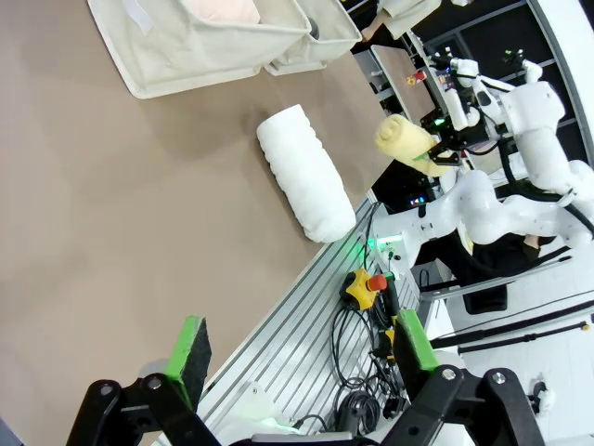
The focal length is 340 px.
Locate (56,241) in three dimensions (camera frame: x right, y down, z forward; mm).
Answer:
(-216, 12, 249)

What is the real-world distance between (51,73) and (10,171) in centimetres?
12.6

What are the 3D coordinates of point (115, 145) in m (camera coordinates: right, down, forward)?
(-0.196, -0.089, 0.321)

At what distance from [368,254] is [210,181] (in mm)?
665

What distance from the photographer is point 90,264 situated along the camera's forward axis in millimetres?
270

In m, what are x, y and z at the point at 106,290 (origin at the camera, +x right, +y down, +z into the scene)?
(-0.177, 0.058, 0.275)

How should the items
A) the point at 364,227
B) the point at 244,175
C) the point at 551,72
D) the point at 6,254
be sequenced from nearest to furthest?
the point at 6,254
the point at 244,175
the point at 364,227
the point at 551,72

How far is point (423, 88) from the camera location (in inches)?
95.52

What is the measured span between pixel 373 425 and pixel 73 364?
722 mm

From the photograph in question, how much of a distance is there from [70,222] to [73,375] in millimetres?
139

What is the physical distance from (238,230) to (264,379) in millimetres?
294

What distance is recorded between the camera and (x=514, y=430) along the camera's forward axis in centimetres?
6.6

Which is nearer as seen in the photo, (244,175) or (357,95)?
(244,175)

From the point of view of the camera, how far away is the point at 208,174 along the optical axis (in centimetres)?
41.5

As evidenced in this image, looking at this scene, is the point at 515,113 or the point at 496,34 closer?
the point at 515,113

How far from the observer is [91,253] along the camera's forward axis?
0.897ft

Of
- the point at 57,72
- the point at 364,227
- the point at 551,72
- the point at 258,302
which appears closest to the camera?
the point at 57,72

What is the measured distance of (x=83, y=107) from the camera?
0.975 feet

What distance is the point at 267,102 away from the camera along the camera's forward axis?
560 mm

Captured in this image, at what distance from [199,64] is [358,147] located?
520 millimetres

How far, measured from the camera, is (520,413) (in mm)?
71

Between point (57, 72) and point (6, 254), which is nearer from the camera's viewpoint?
point (6, 254)

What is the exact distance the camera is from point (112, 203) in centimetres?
30.4
